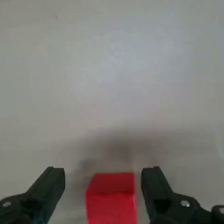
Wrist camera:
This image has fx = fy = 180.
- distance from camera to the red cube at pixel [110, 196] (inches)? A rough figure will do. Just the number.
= 7
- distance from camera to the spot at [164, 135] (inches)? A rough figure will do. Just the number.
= 8
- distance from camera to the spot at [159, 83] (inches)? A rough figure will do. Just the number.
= 8
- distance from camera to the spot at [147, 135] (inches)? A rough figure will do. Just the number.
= 8
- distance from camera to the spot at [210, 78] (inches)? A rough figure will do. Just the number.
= 8
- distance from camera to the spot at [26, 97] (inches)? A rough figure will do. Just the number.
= 9
